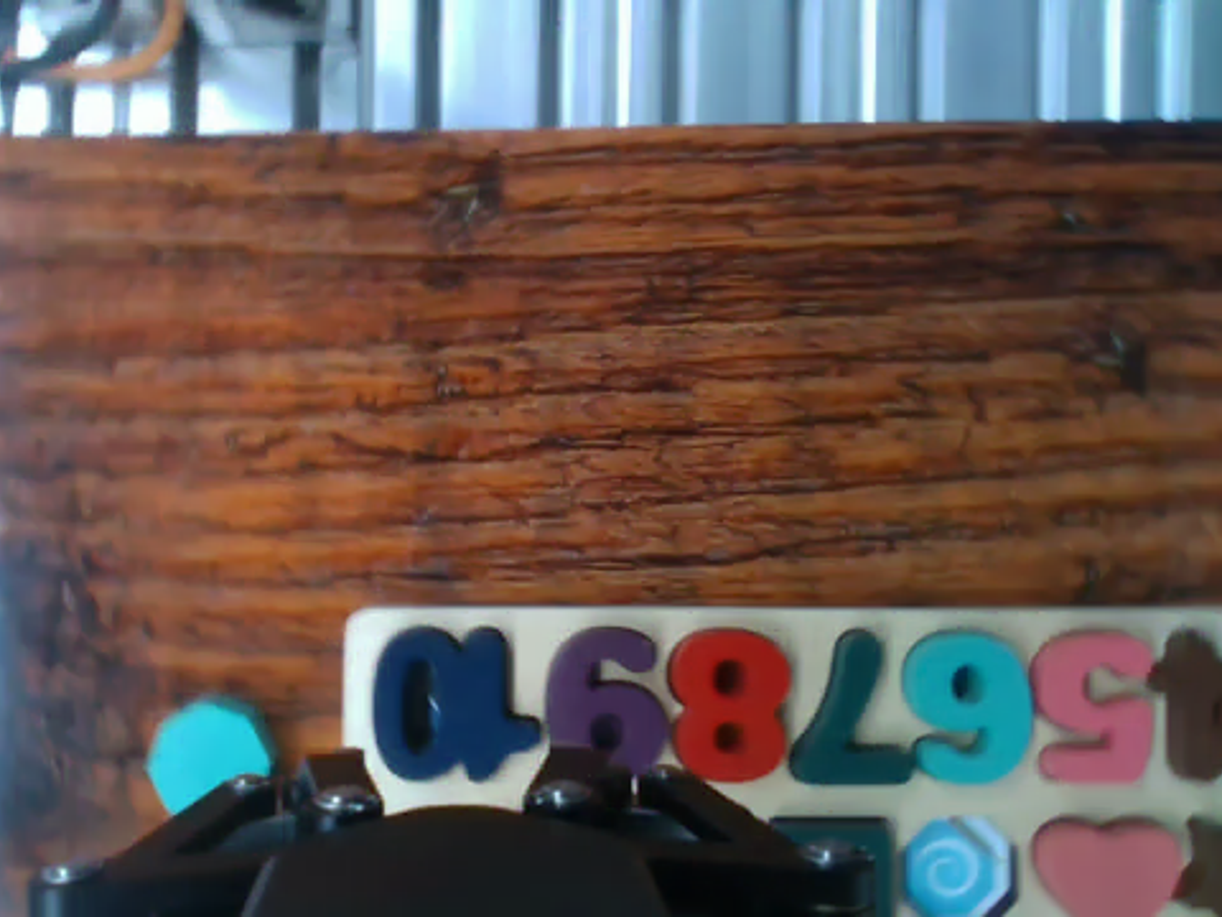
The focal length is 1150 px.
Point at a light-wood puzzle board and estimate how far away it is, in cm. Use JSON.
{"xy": [795, 668], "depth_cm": 36.2}
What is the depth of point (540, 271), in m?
0.372
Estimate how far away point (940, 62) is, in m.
0.372
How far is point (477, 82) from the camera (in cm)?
37.3
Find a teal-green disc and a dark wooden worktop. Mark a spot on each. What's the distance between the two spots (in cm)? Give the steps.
Teal-green disc: at (204, 750), depth: about 35.8 cm
Dark wooden worktop: at (495, 383), depth: about 37.2 cm
Offset in the image plane: about 14.6 cm
Depth offset = 37.2 - 35.8 = 1.4 cm
Straight-line distance = sqrt(offset in the image plane^2 + depth offset^2) = sqrt(14.6^2 + 1.4^2) = 14.7 cm
